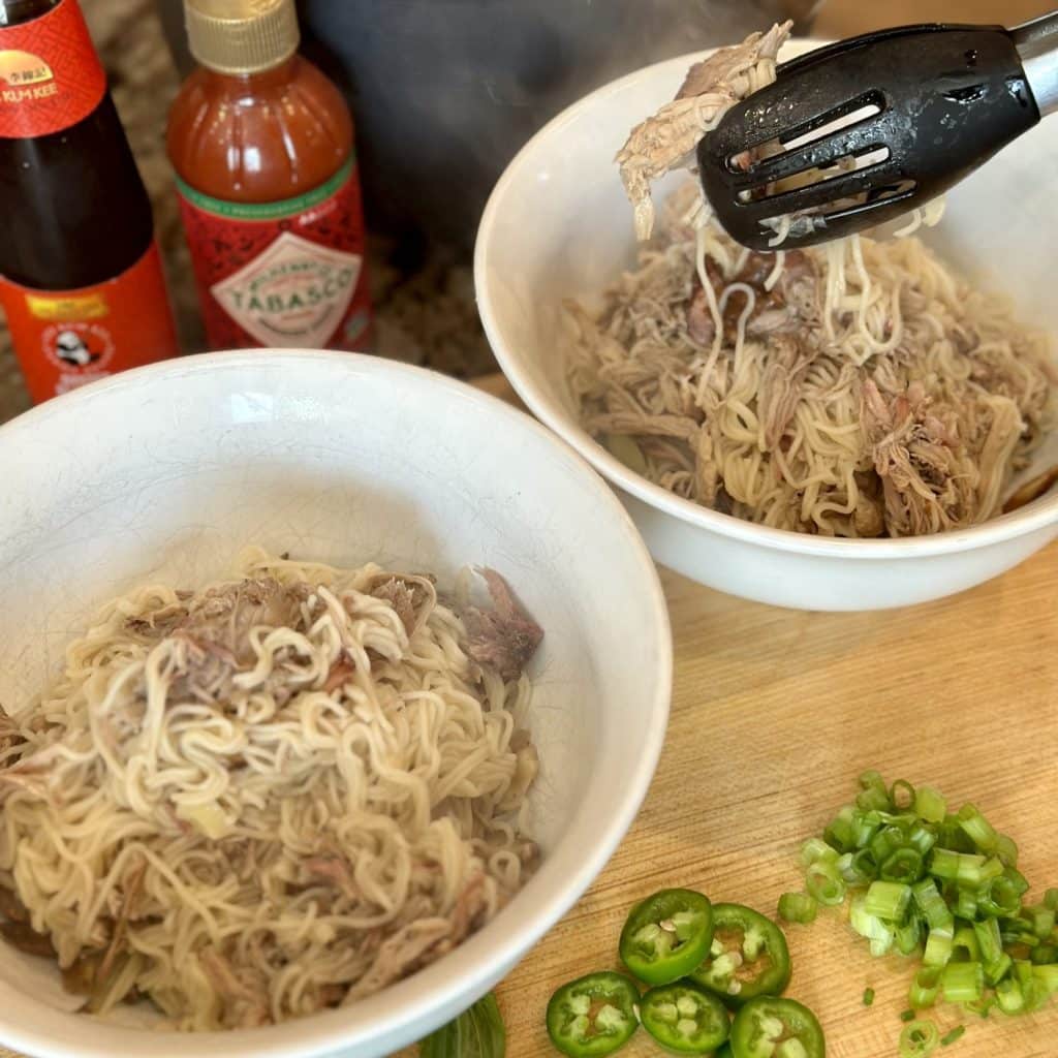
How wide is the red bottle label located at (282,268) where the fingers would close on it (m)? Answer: ~0.06m.
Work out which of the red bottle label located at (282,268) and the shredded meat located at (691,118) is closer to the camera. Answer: The shredded meat.
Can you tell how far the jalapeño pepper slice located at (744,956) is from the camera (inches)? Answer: ~20in.
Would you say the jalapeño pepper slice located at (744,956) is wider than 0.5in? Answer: Yes.
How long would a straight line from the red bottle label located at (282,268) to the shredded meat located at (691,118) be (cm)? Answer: ~17cm.
